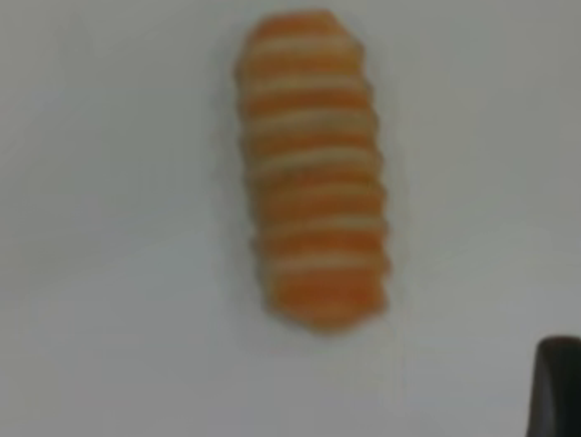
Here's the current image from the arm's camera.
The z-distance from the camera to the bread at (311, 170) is 0.44 meters.
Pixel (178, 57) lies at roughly 0.52 meters from the camera.
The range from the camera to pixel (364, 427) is 0.46 meters.
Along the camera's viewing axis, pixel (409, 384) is 0.46 meters out.
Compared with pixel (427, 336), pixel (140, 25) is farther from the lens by 0.07 meters.
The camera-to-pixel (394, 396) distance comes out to 0.46 meters.
